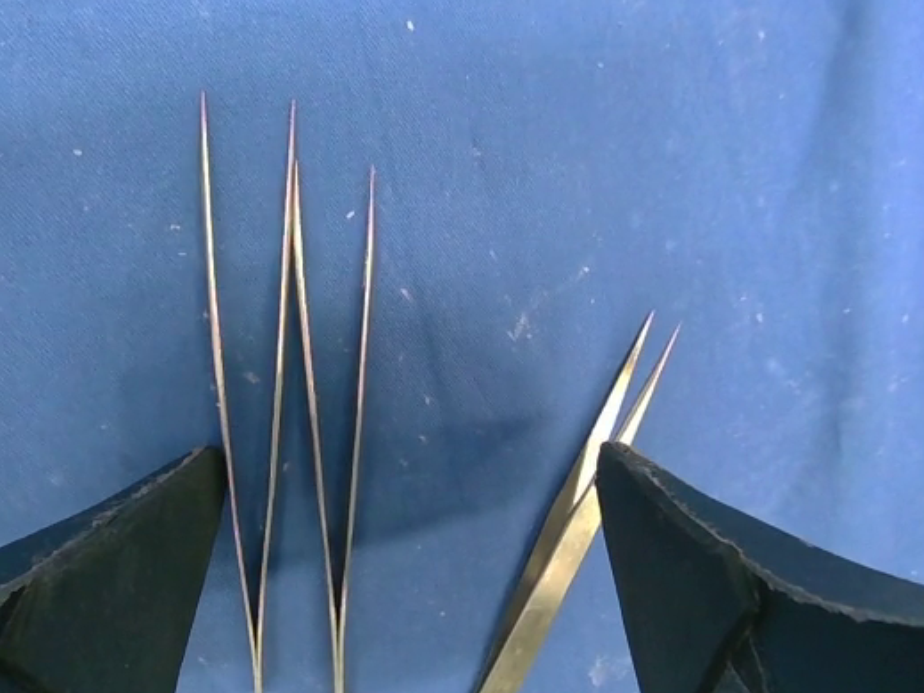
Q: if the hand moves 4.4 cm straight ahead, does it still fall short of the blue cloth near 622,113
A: yes
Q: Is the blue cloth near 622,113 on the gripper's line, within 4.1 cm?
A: no
